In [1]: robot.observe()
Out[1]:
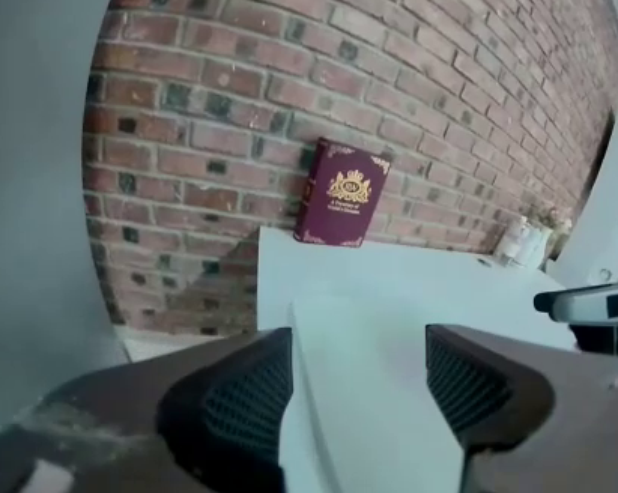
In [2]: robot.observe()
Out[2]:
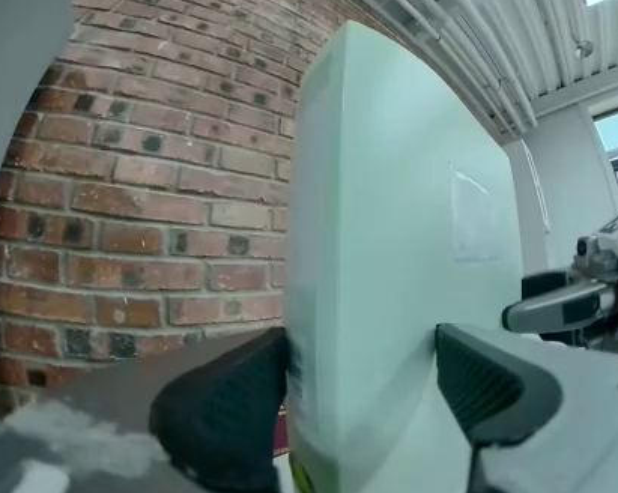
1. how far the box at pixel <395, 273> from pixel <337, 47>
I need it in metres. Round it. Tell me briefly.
Estimated: 0.10 meters.
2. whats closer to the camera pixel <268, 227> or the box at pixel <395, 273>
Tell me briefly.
The box at pixel <395, 273> is the nearer one.
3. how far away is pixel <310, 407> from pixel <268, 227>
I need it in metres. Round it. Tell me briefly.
0.41 meters
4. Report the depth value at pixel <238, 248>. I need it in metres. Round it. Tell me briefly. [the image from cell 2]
The camera is 0.44 meters from pixel <238, 248>.
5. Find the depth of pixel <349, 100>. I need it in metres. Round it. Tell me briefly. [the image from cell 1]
0.39 meters.
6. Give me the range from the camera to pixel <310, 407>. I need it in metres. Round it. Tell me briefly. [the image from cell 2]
Depth: 0.08 meters.
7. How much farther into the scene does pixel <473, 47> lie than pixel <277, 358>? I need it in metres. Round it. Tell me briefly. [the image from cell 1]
0.24 meters farther.
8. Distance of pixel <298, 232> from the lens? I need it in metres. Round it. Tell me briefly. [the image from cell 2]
Its depth is about 0.08 meters.
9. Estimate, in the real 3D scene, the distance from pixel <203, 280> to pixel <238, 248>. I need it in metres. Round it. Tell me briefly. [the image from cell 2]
0.08 meters or so.
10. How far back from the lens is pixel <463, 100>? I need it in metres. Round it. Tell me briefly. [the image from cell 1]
Its depth is about 0.41 meters.
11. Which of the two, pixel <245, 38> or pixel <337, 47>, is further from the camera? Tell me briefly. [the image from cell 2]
That's pixel <245, 38>.
